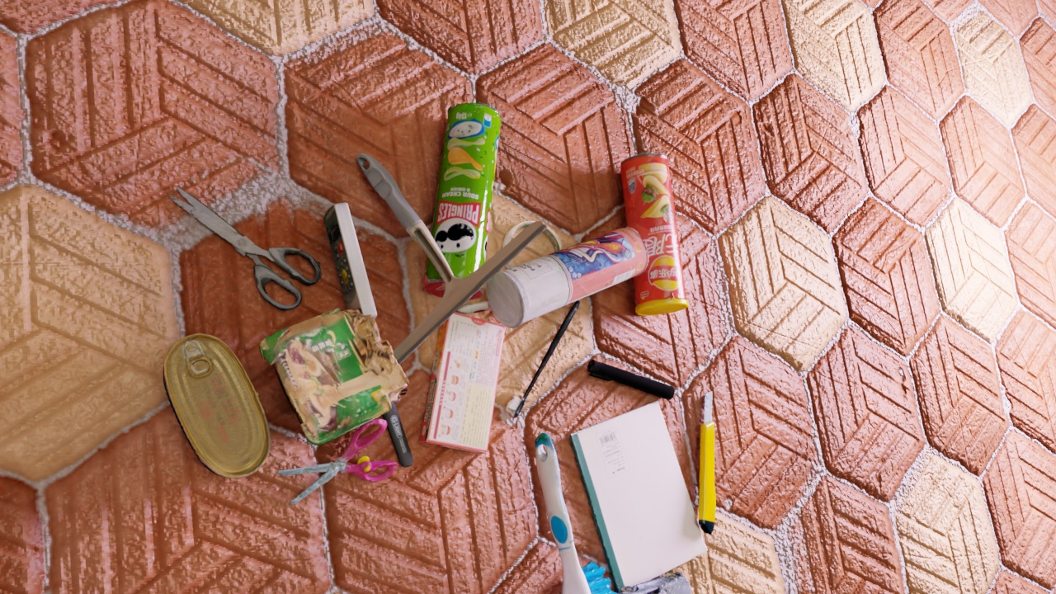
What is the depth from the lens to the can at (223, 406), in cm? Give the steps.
Opposite edges: (183, 337), (251, 473)
Physical size across the line of sight ≈ 15.1 cm
Size in pixels = √((251 − 183)² + (473 − 337)²) = 152 px
Focal length ≈ 760 px
Depth = focal length × physical size / size in pixels = 760 × 15.1 / 152 = 75.5 cm
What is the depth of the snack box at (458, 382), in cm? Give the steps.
Opposite edges: (474, 316), (452, 448)
Physical size across the line of sight ≈ 15.7 cm
Size in pixels = √((474 − 452)² + (448 − 316)²) = 134 px
Depth = focal length × physical size / size in pixels = 760 × 15.7 / 134 = 89.0 cm
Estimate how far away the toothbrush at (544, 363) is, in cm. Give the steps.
Opposite edges: (578, 300), (513, 418)
Physical size across the line of sight ≈ 17.0 cm
Size in pixels = √((578 − 513)² + (418 − 300)²) = 135 px
Depth = focal length × physical size / size in pixels = 760 × 17.0 / 135 = 95.7 cm
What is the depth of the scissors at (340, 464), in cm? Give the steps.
Opposite edges: (278, 472), (386, 428)
Physical size across the line of sight ≈ 12.1 cm
Size in pixels = √((386 − 278)² + (472 − 428)²) = 117 px
Depth = focal length × physical size / size in pixels = 760 × 12.1 / 117 = 78.6 cm
